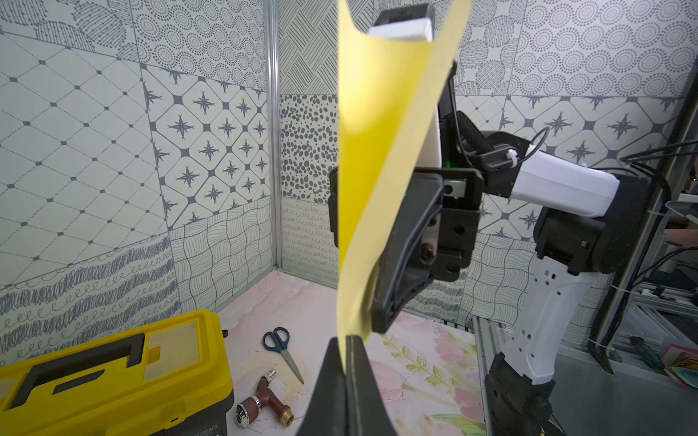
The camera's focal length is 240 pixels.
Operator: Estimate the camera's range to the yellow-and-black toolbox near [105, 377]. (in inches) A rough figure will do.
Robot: approximately 13 in
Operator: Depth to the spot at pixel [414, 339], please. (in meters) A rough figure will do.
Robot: approximately 0.68 m
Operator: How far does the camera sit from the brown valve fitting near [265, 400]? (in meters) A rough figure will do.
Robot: approximately 0.48 m
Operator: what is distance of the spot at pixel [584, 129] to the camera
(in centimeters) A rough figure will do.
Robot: approximately 57 cm
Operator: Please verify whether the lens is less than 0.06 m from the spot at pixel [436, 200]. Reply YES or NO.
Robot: NO
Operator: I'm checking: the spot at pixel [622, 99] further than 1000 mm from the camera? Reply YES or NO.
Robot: NO
